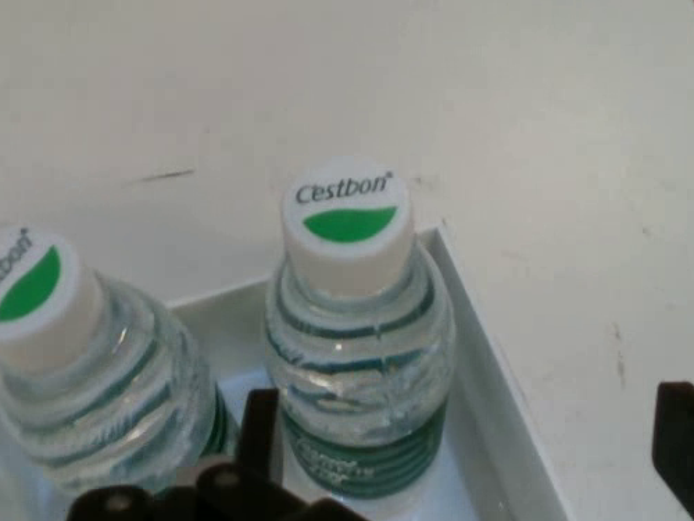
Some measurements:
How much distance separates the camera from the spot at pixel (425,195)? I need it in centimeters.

43.0

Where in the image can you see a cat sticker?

no cat sticker visible

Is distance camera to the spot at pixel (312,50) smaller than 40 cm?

no

